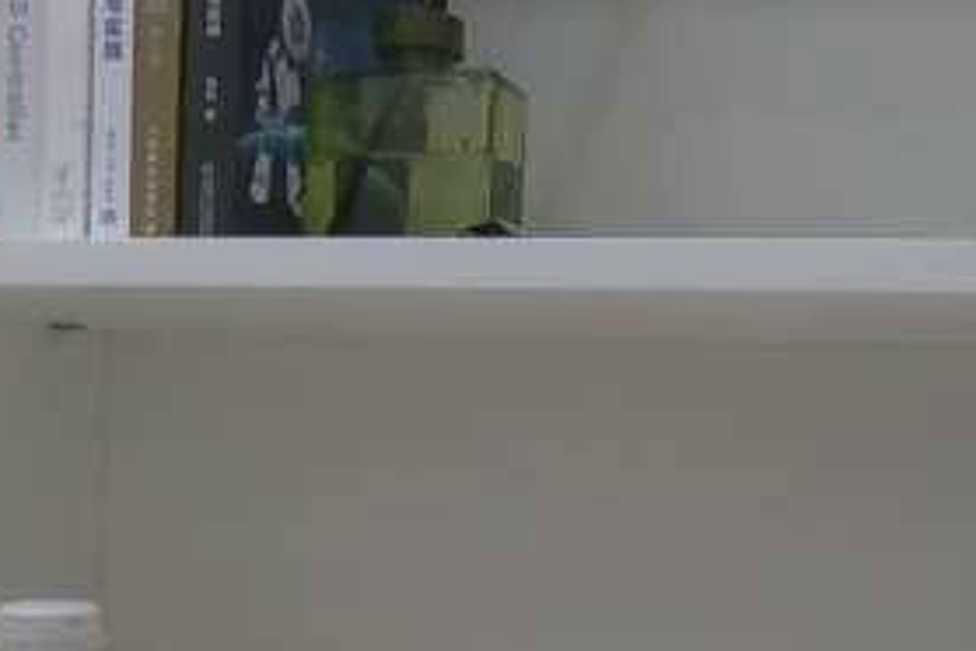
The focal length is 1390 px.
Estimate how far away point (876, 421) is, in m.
0.687
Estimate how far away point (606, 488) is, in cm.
71.1
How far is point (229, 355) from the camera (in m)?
0.744
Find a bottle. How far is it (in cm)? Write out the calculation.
Location: (418, 141)
Endpoints: (309, 120), (522, 120)
Apparent size = 522 - 309 = 213 px
True size ~ 9.4 cm
Depth = focal length * true size / apparent size = 1390 * 9.4 / 213 = 61.3 cm
